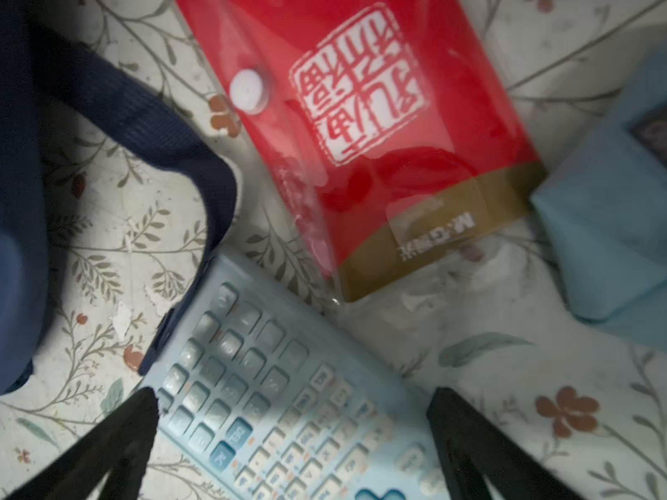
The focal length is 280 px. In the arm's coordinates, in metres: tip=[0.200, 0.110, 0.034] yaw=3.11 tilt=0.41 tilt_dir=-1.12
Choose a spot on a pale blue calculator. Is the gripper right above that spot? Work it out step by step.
Pale blue calculator: pixel (257, 346)
Going straight down, the gripper lands at: (301, 382)
Gap right in the picture ~ -0.016 m
Gap up in the picture ~ 0.011 m
Picture right, in the arm's axes = (cos(yaw), sin(yaw)) = (cos(3.11), sin(3.11)) = (-1.000, 0.032)
Picture up, in the arm's axes = (-sin(yaw), cos(yaw)) = (-0.032, -1.000)
Move = gap right * picture right + gap up * picture up = -0.016 * (-1.000, 0.032) + 0.011 * (-0.032, -1.000) = (0.016, -0.012) m
Goal = tip + move = (0.200, 0.110) + (0.016, -0.012) = (0.216, 0.098) m
Length of the move = sqrt(0.016**2 + (-0.012)**2) = 0.02000 m
Lined up (within 0.02 m)? 0.02000 >= 0.02, so no
